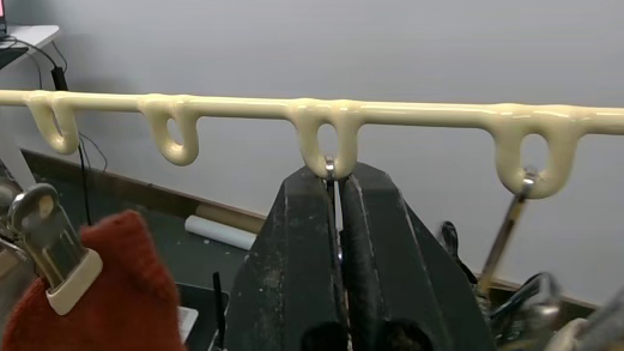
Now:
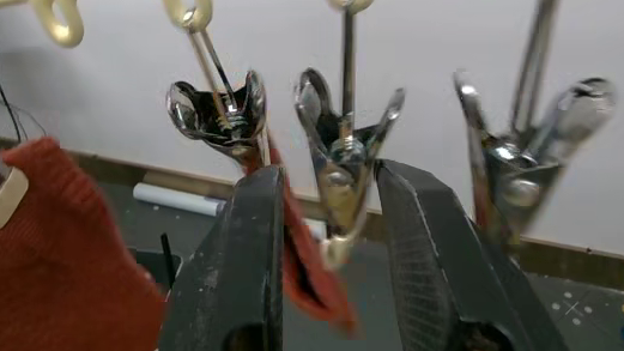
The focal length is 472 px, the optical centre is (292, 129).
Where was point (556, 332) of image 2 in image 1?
on the gripper
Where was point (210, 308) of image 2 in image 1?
on the gripper
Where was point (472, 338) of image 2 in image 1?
on the gripper
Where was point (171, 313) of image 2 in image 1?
on the gripper
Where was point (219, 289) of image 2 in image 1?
on the gripper
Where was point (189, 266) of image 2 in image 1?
on the gripper
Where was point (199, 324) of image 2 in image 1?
on the gripper
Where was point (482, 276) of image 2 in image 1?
on the gripper
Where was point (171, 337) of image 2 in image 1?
on the gripper
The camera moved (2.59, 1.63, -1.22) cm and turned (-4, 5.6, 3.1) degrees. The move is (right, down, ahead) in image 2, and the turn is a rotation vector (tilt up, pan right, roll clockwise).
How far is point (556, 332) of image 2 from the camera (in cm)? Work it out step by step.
Same point in image 1: it moves with the camera, so can't triangulate
Depth ≈ 6.0 cm
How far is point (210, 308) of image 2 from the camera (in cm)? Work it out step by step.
Same point in image 1: it moves with the camera, so can't triangulate
Depth ≈ 6.4 cm
